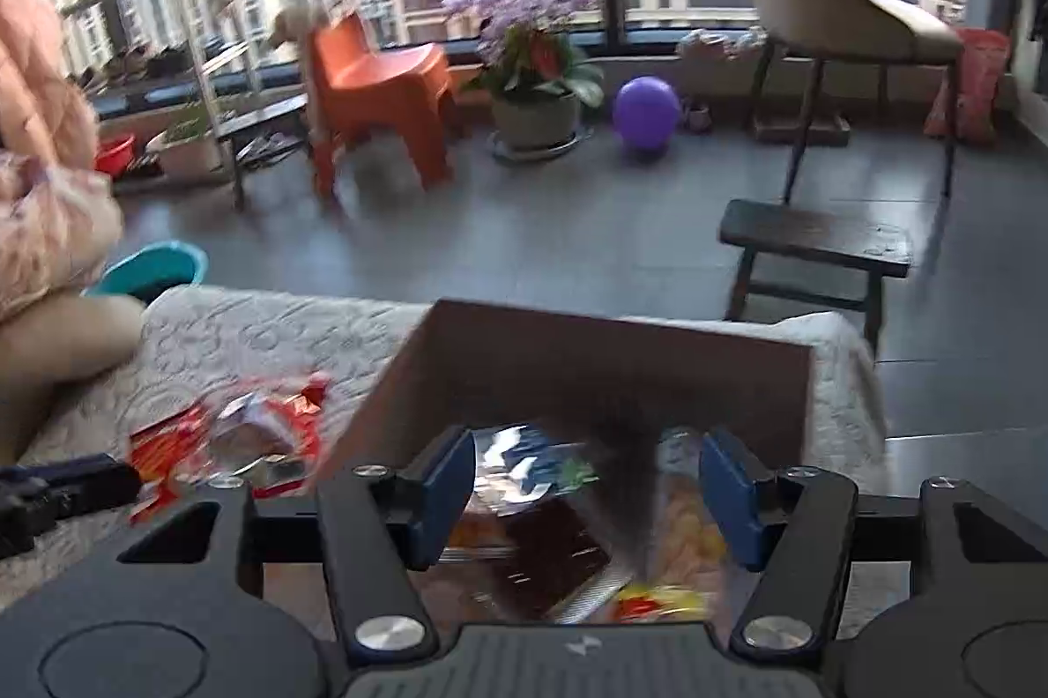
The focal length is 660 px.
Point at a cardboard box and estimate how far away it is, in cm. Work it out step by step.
Position in the image: (476, 364)
Edge pixels: (375, 386), (811, 382)
Apparent size = sqrt((811 - 375)^2 + (386 - 382)^2) = 436 px
True size: about 20.1 cm
Depth = focal length * true size / apparent size = 660 * 20.1 / 436 = 30.4 cm
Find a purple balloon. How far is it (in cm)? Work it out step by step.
Position in the image: (647, 105)
Edge pixels: (647, 76), (647, 151)
Apparent size = 151 - 76 = 75 px
True size: about 21.1 cm
Depth = focal length * true size / apparent size = 660 * 21.1 / 75 = 185.7 cm
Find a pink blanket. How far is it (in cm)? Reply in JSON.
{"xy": [55, 220], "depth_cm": 34.8}
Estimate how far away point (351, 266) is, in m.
1.509
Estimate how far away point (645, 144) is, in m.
1.814
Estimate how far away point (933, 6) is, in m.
2.002
